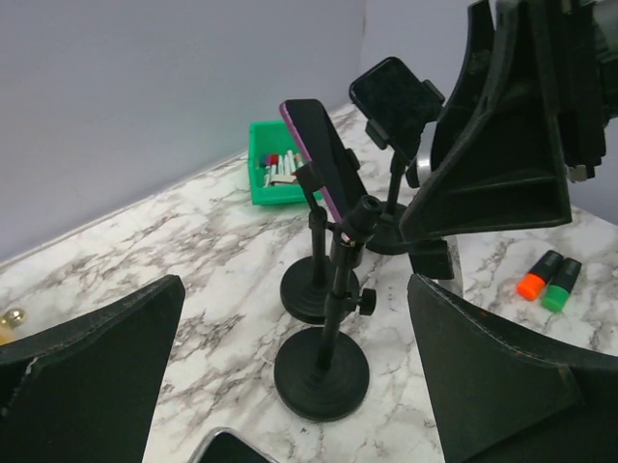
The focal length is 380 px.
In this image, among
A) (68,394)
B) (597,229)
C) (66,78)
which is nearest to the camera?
(68,394)

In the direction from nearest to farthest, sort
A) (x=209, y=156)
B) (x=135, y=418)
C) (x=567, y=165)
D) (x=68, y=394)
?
(x=68, y=394) < (x=135, y=418) < (x=567, y=165) < (x=209, y=156)

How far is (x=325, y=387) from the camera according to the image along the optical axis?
424 millimetres

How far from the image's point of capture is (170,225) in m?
0.644

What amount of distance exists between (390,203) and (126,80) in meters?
0.450

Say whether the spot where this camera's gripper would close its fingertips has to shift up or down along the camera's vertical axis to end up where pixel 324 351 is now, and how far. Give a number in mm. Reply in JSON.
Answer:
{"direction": "down", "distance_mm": 105}

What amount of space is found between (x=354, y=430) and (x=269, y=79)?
64.3 centimetres

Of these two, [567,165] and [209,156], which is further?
[209,156]

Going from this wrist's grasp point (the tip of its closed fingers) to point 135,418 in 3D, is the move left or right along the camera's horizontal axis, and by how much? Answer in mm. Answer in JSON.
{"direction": "left", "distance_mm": 45}

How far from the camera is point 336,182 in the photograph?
1.200ft

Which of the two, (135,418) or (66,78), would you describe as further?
(66,78)

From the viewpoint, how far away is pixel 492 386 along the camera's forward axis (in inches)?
3.15

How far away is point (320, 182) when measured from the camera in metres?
0.347

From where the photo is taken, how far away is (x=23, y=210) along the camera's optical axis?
0.584 m

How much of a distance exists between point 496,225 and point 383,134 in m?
0.266

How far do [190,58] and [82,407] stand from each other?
657 millimetres

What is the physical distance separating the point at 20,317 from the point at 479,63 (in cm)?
55.1

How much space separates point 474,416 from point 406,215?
0.132 meters

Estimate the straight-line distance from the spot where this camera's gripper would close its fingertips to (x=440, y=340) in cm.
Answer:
6.0

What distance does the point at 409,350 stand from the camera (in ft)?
1.551

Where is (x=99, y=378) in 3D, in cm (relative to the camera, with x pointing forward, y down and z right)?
(9.1, 3.5, -5.2)

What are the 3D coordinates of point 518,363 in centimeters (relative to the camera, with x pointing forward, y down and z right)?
(7.0, 2.4, 3.8)

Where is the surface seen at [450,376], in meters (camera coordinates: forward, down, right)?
(0.104, 0.039, 0.038)

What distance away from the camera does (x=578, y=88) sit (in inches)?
6.44

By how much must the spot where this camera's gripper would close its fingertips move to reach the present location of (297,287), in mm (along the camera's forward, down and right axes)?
(377, 53, -13)

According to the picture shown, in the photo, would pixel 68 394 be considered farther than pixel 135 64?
No

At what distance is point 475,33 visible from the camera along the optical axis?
0.226 meters
